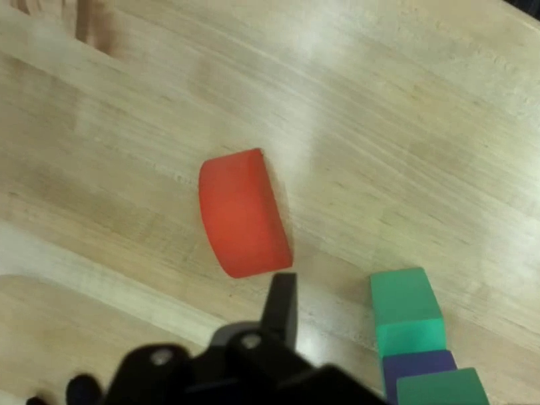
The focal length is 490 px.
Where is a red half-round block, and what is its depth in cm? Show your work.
Position in the image: (242, 214)
Edge pixels: (223, 156), (259, 274)
Apparent size = √((259 - 223)² + (274 - 156)²) = 123 px
Real size ≈ 7.7 cm
Distance from the camera = focal length × real size / apparent size = 490 × 7.7 / 123 = 30.7 cm
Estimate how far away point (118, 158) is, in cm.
31.6
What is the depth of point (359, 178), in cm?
31.5
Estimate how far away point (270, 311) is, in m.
0.129
